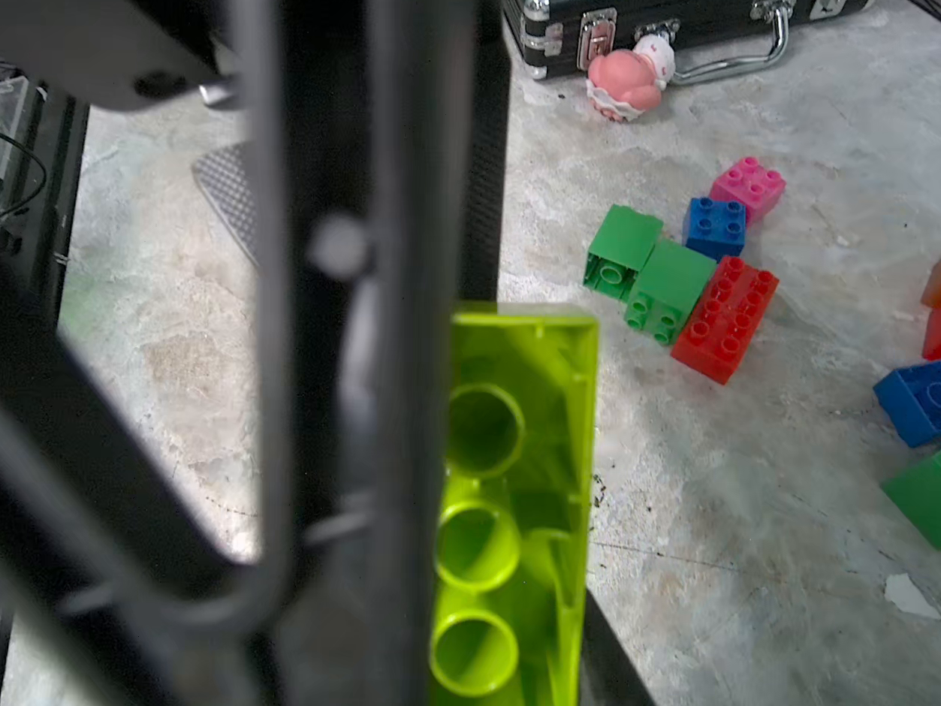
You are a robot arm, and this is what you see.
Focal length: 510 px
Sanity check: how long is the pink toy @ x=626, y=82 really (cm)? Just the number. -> 6.7
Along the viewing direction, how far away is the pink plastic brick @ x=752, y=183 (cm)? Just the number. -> 32.4
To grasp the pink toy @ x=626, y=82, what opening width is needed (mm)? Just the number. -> 47
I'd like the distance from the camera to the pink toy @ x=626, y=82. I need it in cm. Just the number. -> 36.8
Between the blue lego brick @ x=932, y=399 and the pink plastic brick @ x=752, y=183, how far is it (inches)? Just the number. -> 5.8
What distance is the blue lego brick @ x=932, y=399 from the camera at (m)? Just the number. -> 0.243
